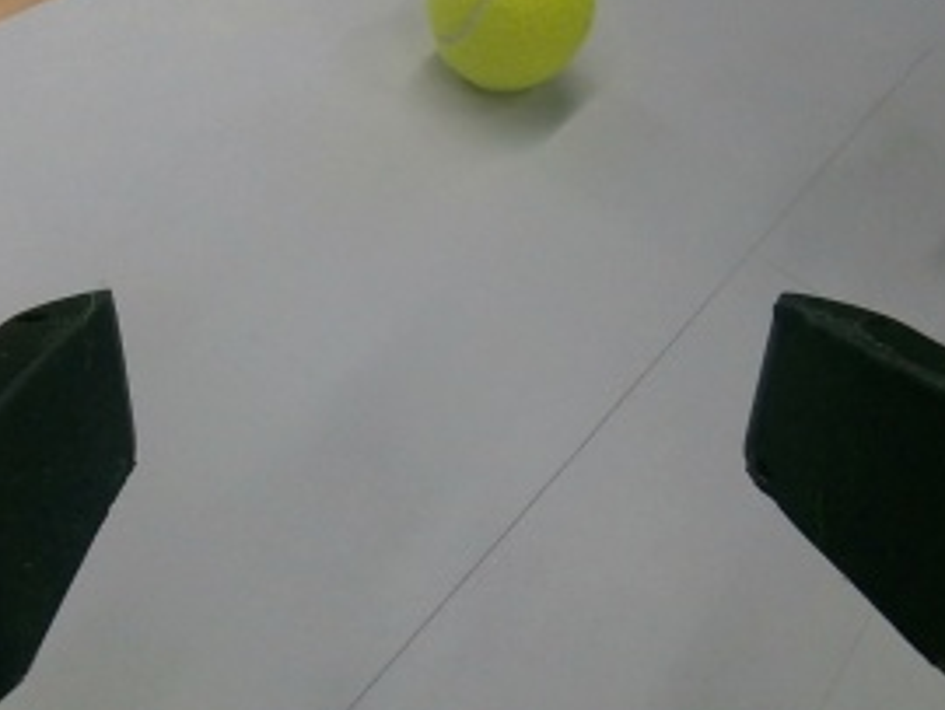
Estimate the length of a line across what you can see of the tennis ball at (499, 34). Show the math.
Physical size ≈ 5.8 cm
Opposite edges: (435, 34), (586, 34)
Size in pixels = 586 − 435 = 151 px
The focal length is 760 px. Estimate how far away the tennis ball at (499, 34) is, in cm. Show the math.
Depth = focal length × physical size / size in pixels = 760 × 5.8 / 151 = 29.2 cm
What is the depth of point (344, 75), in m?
0.323
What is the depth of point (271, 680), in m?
0.190
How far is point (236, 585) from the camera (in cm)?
20.3
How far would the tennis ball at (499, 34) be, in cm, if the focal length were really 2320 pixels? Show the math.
Depth = focal length × physical size / size in pixels = 2320 × 5.8 / 151 = 89.1 cm
